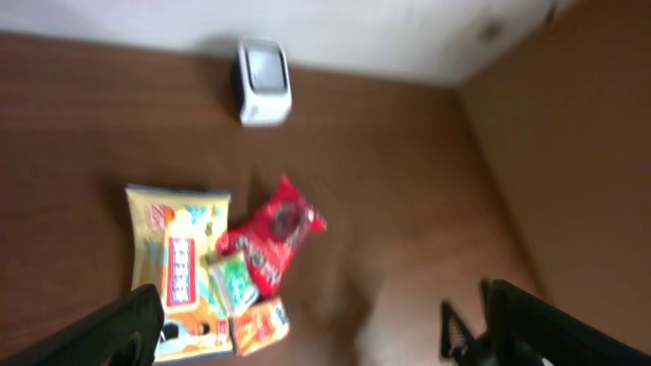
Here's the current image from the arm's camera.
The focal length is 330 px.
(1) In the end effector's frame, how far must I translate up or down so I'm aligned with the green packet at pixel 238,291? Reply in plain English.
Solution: The TCP, moving up or down in the gripper's frame to center on the green packet at pixel 238,291, needs to go 24.6 centimetres down.
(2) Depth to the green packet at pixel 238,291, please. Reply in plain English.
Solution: The picture puts the green packet at pixel 238,291 at a depth of 43.4 centimetres.
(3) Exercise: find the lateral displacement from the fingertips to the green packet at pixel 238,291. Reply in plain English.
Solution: The off-center distance of the green packet at pixel 238,291 from the gripper centerline is 11.6 centimetres left.
